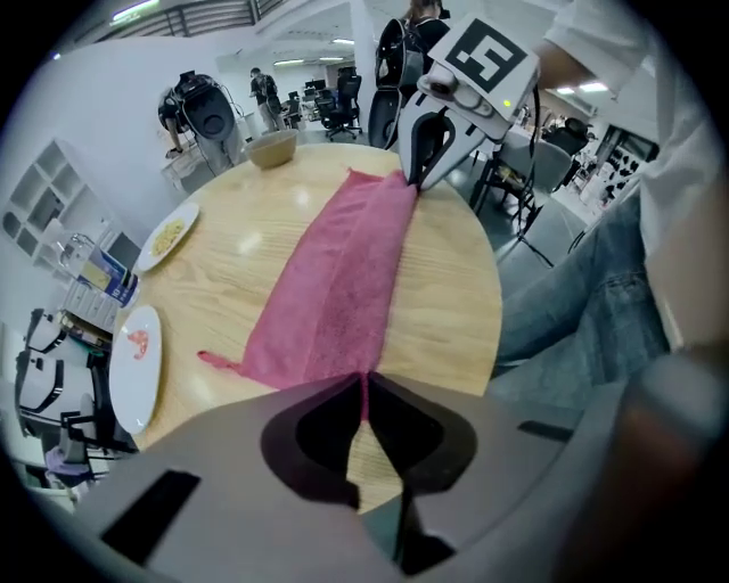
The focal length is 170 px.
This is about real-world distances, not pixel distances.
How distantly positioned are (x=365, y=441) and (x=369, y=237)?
17.0 cm

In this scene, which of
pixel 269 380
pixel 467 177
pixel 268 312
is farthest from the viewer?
pixel 467 177

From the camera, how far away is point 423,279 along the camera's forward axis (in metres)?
0.148

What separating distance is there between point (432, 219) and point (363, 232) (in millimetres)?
86

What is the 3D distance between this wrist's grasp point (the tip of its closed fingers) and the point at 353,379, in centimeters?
1.8

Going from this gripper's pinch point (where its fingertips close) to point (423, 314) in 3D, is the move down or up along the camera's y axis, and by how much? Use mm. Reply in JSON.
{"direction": "up", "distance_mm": 34}

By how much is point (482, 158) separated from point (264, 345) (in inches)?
134.40

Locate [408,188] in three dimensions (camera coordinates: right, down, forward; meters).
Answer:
(0.059, -0.132, 0.199)

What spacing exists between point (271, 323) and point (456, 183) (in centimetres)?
221.2

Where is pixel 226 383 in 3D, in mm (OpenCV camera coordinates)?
(-110, 75, 106)

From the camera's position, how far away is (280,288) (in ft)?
0.473

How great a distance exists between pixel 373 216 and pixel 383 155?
200 mm

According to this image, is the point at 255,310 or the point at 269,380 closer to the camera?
the point at 269,380

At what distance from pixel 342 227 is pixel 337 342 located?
0.117 m

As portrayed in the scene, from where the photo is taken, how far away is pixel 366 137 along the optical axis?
236.7cm

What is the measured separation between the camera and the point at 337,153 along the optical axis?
11.22 inches

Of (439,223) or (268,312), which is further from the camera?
(439,223)

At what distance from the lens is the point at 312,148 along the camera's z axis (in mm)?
308

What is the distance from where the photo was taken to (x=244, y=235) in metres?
0.182

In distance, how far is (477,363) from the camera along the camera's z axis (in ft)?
0.371

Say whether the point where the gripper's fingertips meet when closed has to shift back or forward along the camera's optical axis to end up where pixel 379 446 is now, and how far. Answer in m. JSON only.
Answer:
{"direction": "back", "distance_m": 0.020}

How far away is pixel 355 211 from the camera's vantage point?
0.186 m

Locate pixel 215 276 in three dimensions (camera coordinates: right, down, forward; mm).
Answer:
(-162, -16, 155)

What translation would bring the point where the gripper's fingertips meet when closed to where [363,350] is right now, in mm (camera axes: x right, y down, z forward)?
(-7, -7, 19)

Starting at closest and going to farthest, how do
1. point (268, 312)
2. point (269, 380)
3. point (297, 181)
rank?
point (269, 380)
point (268, 312)
point (297, 181)

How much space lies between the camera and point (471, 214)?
0.192 m

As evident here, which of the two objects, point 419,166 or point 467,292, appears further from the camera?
point 419,166
